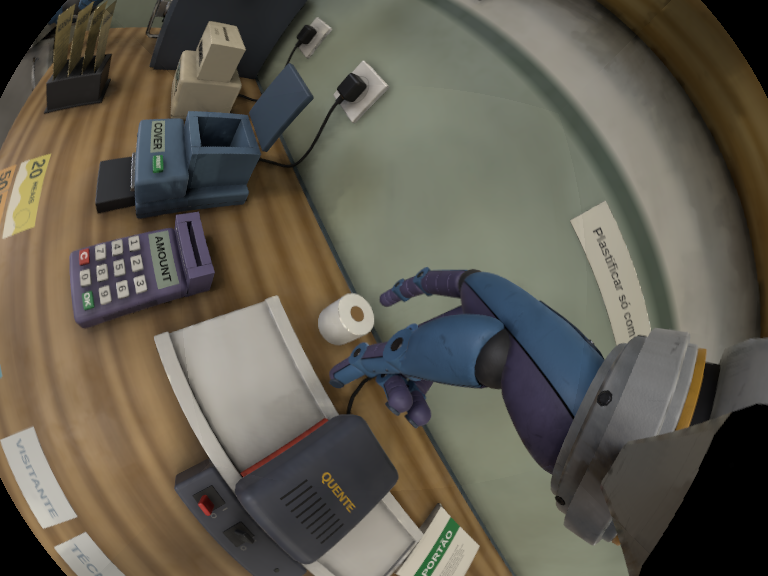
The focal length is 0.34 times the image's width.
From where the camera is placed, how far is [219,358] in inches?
8.40

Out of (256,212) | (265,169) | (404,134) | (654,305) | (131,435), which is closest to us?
(131,435)

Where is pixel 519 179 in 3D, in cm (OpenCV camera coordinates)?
(15.1, -12.1, 24.3)

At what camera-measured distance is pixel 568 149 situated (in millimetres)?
199

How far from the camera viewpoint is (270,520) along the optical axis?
0.129 meters

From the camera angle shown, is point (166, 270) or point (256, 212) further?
point (256, 212)

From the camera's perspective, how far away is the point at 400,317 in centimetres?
39.4

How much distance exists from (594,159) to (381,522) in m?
0.495

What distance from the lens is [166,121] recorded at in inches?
8.26

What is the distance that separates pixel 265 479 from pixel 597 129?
455 millimetres

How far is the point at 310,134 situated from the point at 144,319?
41.2 cm

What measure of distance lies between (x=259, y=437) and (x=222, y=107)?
52.6 centimetres

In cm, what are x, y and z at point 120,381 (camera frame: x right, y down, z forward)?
(-26.8, 9.5, 15.1)

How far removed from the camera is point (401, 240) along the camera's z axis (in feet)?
1.179

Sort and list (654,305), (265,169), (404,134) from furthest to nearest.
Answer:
1. (265,169)
2. (404,134)
3. (654,305)

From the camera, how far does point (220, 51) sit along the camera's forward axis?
8.62 inches

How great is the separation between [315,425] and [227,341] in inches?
5.02

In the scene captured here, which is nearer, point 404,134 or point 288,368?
point 288,368

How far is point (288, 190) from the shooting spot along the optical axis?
1.370ft

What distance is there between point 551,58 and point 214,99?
1.690 feet

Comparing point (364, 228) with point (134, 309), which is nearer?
point (134, 309)

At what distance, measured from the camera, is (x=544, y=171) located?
0.223m

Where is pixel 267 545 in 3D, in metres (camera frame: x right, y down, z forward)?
(-0.112, 0.248, 0.140)
